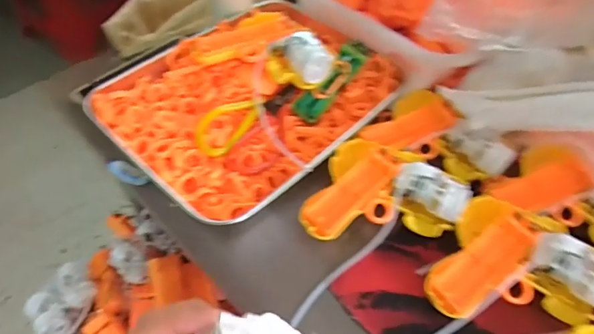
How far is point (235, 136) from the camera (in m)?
0.444
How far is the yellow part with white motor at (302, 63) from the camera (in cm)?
46.8
